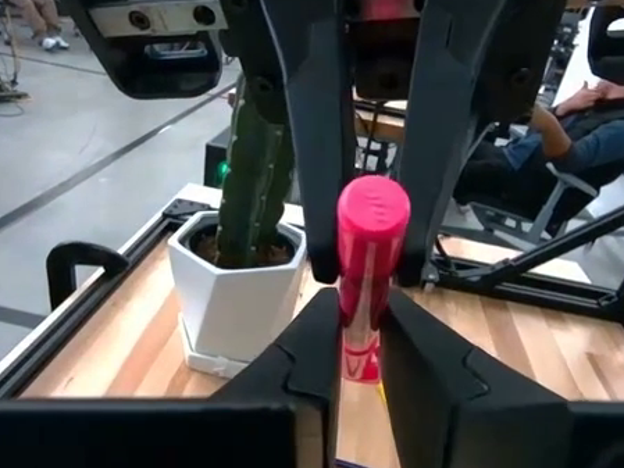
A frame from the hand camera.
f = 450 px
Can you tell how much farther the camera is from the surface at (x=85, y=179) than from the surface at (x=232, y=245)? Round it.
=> Around 242 centimetres
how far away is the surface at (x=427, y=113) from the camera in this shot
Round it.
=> Around 10 centimetres
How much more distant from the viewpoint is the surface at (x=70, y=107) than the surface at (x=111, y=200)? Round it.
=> Around 135 centimetres
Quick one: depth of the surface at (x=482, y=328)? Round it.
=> Around 63 centimetres
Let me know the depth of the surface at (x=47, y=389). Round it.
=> Around 44 centimetres
